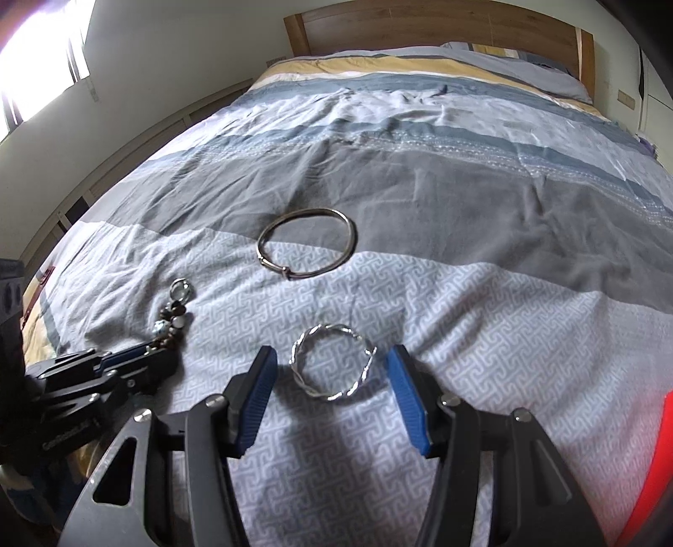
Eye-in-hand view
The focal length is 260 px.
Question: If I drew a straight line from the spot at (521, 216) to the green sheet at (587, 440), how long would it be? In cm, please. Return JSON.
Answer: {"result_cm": null}

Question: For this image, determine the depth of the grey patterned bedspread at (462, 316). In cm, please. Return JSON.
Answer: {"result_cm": 11.5}

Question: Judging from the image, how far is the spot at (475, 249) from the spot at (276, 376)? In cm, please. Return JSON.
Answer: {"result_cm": 13.4}

